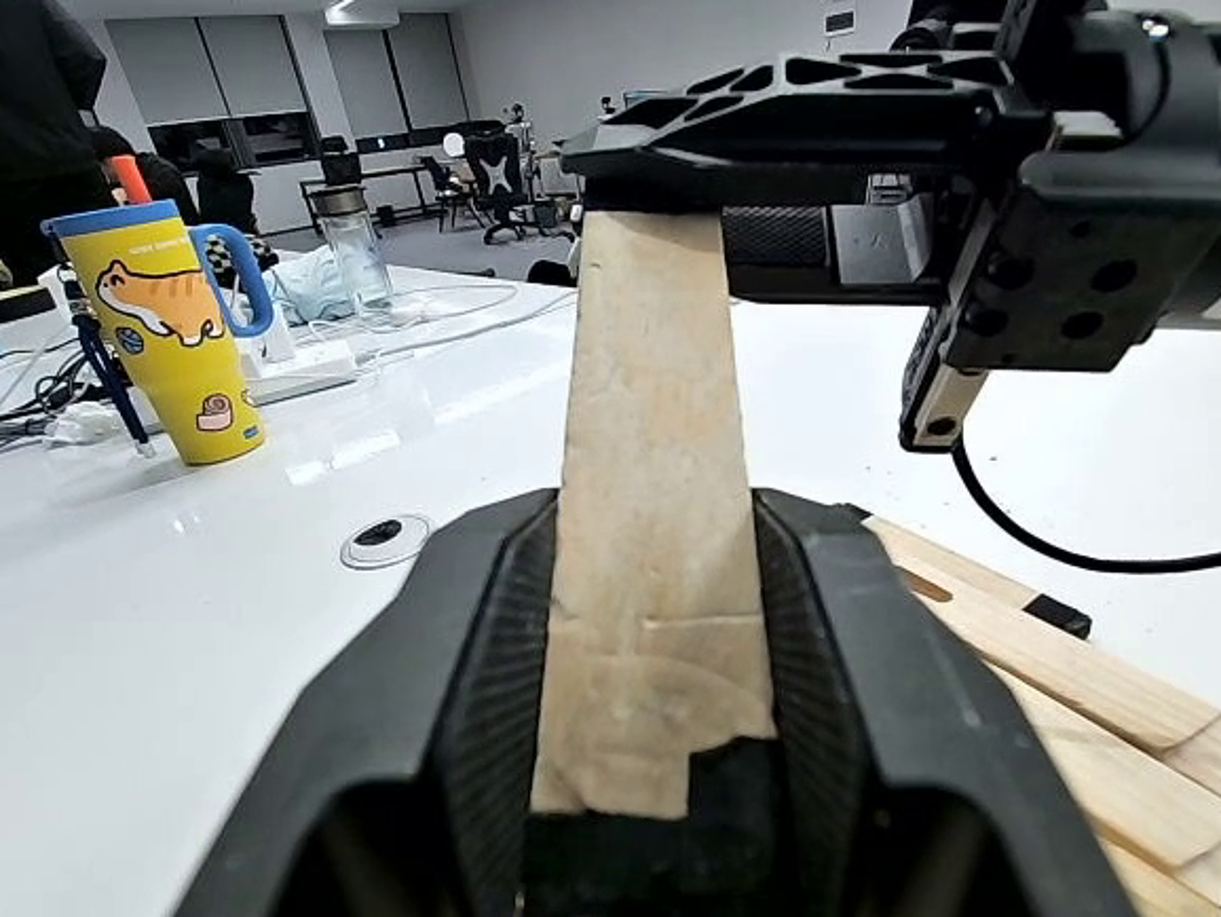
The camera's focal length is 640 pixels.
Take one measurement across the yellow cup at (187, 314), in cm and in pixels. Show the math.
True size: about 13.6 cm
Edges: (119, 353), (261, 274)
Size in the image = sqrt((261 - 119)^2 + (353 - 274)^2) = 162 px
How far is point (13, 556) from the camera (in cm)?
45.3
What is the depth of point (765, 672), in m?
0.079
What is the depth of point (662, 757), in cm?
7.4
